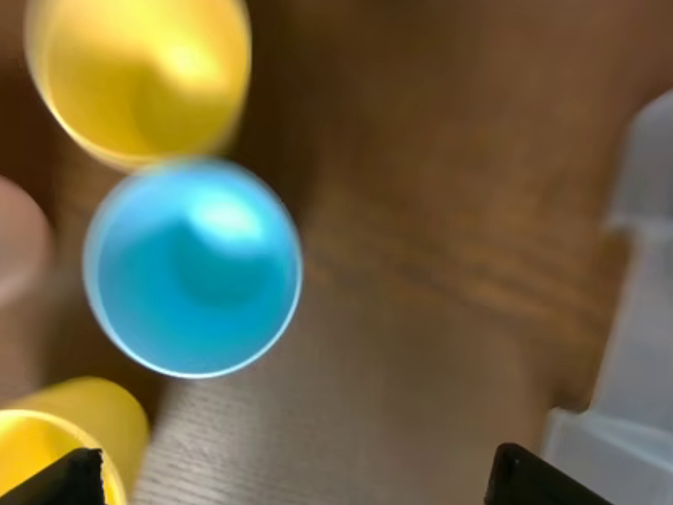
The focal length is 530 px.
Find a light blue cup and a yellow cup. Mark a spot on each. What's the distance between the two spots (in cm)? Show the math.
Light blue cup: at (193, 263), depth: about 26.7 cm
Yellow cup: at (7, 442), depth: about 22.8 cm
Gap in the image plane: about 11.0 cm
Depth gap = 26.7 - 22.8 = 3.9 cm
Distance = sqrt(gap in the image plane^2 + depth gap^2) = sqrt(11.0^2 + 3.9^2) = 11.7 cm
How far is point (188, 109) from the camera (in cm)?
25.7
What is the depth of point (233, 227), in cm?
26.4
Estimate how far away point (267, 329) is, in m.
0.20
